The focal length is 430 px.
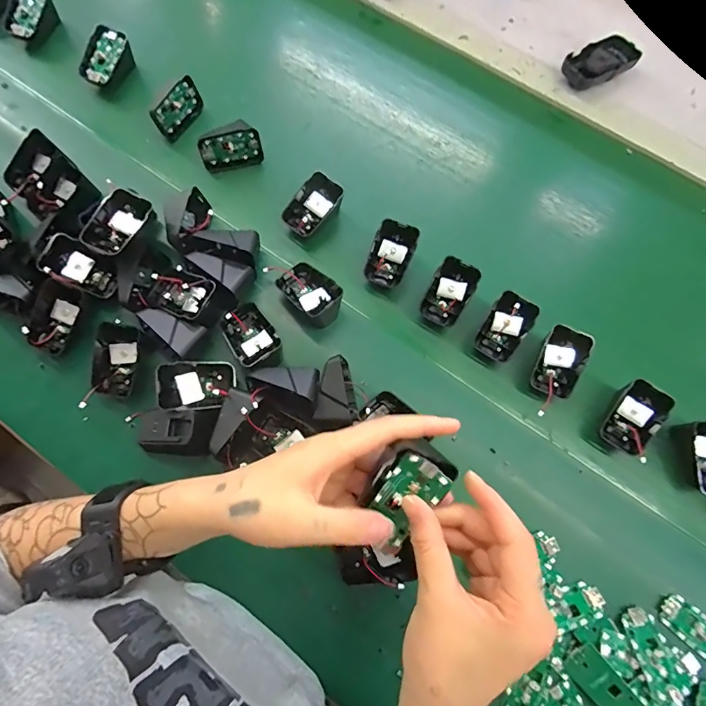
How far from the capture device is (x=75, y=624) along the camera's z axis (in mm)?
228

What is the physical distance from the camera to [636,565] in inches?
15.42

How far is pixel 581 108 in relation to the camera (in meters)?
0.572

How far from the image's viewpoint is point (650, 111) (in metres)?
0.580

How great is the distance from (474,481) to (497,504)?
0.055ft

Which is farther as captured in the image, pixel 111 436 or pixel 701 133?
pixel 701 133

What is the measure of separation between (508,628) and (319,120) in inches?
22.29

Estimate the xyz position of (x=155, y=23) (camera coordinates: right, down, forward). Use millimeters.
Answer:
(-461, -769, 1001)

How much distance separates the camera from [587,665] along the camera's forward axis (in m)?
0.359

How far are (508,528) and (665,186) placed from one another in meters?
0.534

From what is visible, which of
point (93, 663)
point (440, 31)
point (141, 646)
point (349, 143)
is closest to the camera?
point (93, 663)

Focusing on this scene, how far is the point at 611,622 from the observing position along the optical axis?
1.224 feet

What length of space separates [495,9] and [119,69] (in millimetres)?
531

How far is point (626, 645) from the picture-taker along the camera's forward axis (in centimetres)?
36.4

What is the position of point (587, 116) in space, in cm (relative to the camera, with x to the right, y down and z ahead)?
(31.1, -31.4, 57.0)

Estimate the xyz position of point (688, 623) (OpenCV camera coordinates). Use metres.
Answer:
(0.294, 0.237, 0.377)

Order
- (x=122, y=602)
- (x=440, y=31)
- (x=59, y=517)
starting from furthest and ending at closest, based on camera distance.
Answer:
1. (x=440, y=31)
2. (x=59, y=517)
3. (x=122, y=602)

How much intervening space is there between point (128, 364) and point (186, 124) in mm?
322

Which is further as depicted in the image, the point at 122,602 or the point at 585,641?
the point at 585,641

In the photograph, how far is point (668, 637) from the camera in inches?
14.45

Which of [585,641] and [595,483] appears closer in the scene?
[585,641]

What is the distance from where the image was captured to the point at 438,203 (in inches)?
20.64

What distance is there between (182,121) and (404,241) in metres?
0.324
